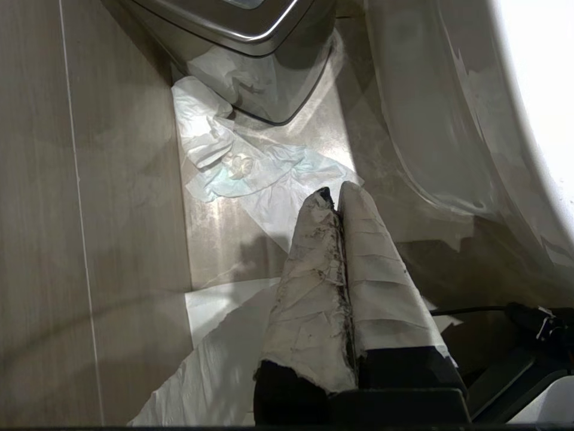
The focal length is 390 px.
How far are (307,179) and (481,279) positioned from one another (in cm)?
32.1

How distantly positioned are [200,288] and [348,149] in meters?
0.339

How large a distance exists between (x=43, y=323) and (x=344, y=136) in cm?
49.8

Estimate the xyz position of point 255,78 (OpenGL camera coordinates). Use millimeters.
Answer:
(-36, 157, -453)

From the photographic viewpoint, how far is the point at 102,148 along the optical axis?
1.411 ft

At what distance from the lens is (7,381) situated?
0.878 feet

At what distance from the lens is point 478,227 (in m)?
0.628

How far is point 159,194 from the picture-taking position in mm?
570

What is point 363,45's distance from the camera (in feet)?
2.155

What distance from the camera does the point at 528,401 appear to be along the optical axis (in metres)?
0.380

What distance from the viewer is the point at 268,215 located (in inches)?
25.50

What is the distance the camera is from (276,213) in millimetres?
645

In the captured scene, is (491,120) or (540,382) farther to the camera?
(540,382)

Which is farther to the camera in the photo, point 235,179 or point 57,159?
point 235,179

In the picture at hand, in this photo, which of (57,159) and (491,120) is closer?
(491,120)

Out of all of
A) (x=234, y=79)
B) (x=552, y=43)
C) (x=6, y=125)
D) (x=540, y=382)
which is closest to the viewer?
(x=552, y=43)

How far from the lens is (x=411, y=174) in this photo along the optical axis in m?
0.645

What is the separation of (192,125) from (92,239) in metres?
0.302

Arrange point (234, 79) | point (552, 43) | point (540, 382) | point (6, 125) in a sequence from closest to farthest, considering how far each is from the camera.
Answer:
1. point (552, 43)
2. point (6, 125)
3. point (540, 382)
4. point (234, 79)

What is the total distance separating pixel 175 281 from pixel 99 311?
0.689 ft

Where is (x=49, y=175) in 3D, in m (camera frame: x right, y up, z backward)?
(-0.200, 0.034, -0.337)

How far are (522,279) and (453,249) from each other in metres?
0.118

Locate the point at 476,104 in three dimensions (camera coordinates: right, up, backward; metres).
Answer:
(0.123, 0.072, -0.250)
